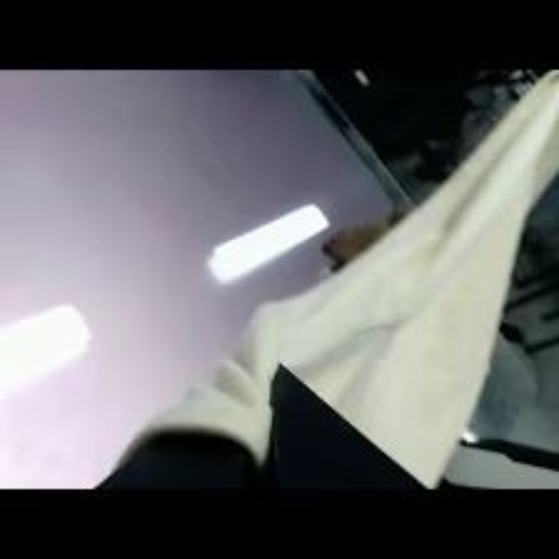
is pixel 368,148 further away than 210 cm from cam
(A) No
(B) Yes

(A) No

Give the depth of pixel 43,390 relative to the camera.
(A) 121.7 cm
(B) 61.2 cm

(B) 61.2 cm

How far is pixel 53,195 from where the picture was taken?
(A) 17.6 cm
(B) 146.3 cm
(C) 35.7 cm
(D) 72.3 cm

(D) 72.3 cm

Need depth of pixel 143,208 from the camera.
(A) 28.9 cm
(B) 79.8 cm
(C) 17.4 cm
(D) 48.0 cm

(B) 79.8 cm

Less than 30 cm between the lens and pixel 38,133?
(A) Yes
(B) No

(B) No

